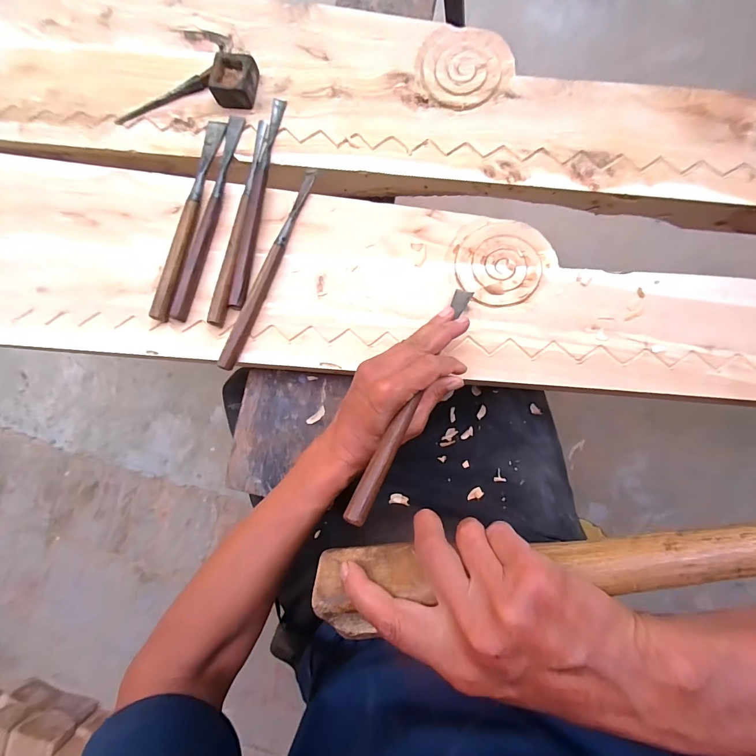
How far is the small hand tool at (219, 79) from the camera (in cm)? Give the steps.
Edges: (116, 120), (253, 104)
Actual size across the view: about 16.8 cm
Apparent size = sqrt((253 - 116)^2 + (120 - 104)^2) = 138 px
Focal length: about 370 px
Distance = focal length * actual size / apparent size = 370 * 16.8 / 138 = 45.0 cm
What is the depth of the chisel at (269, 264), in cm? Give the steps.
Edges: (313, 172), (223, 369)
Actual size across the view: about 24.9 cm
Apparent size = sqrt((313 - 223)^2 + (369 - 172)^2) = 217 px
Distance = focal length * actual size / apparent size = 370 * 24.9 / 217 = 42.5 cm
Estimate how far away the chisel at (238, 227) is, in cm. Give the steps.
Edges: (267, 125), (213, 326)
Actual size across the view: about 24.3 cm
Apparent size = sqrt((267 - 213)^2 + (326 - 125)^2) = 208 px
Distance = focal length * actual size / apparent size = 370 * 24.3 / 208 = 43.2 cm
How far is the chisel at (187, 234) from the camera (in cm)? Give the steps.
Edges: (219, 121), (156, 321)
Actual size across the view: about 24.7 cm
Apparent size = sqrt((219 - 156)^2 + (321 - 121)^2) = 210 px
Distance = focal length * actual size / apparent size = 370 * 24.7 / 210 = 43.5 cm
